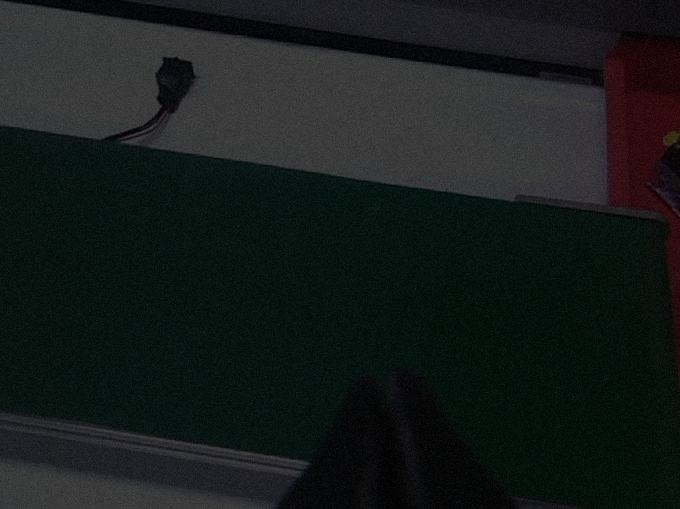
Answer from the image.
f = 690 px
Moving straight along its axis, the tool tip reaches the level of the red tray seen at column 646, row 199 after 32.9 centimeters.
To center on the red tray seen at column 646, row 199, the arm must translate right.
